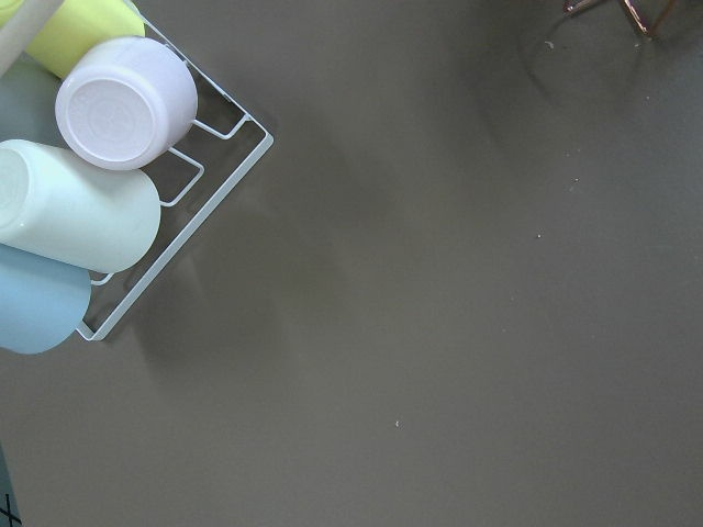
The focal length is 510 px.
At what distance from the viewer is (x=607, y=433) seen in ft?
1.147

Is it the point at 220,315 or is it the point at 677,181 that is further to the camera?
the point at 220,315

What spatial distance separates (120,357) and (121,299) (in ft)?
0.160

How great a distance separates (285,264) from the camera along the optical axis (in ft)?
1.340

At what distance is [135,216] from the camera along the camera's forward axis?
31.9 centimetres

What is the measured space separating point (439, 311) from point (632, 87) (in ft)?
0.705

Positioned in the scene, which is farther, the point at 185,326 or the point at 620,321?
the point at 185,326

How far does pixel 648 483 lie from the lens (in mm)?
341

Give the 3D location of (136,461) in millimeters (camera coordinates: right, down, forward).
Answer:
(-175, 159, 415)

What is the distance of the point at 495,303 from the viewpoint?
0.373 m

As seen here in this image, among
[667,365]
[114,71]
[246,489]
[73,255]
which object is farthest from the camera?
[246,489]

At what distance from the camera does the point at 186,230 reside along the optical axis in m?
0.421

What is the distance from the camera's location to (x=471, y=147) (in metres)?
0.389

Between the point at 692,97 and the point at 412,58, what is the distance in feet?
0.670

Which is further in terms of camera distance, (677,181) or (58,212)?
(677,181)

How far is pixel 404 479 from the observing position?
1.223 feet

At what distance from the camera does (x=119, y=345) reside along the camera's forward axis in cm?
42.9

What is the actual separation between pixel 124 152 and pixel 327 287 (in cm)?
17.8

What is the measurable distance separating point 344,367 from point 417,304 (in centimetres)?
7.4

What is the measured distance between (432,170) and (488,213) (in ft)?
0.177

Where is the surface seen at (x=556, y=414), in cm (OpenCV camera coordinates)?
(14.3, 10.4, 35.7)

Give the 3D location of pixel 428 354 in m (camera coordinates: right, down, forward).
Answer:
(0.057, 0.065, 0.379)

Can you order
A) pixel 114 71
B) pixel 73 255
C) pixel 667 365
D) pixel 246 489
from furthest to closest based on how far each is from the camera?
pixel 246 489
pixel 667 365
pixel 73 255
pixel 114 71
